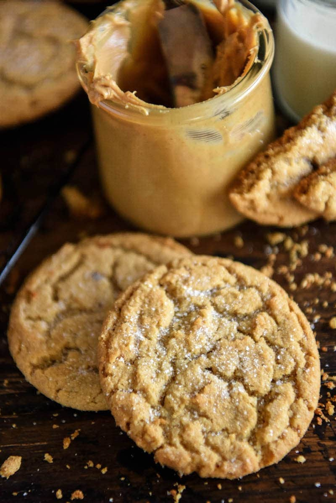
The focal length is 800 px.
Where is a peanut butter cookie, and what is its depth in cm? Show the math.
Position in the image: (210, 368)
Opposite edges: (127, 290), (295, 444)
Size in pixels = √((295 - 127)² + (444 - 290)²) = 228 px
True size ≈ 8.0 cm
Distance from the camera = focal length × true size / size in pixels = 800 × 8.0 / 228 = 28.1 cm
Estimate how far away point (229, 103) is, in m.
0.280
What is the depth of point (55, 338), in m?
0.305
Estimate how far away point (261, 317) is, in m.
0.289
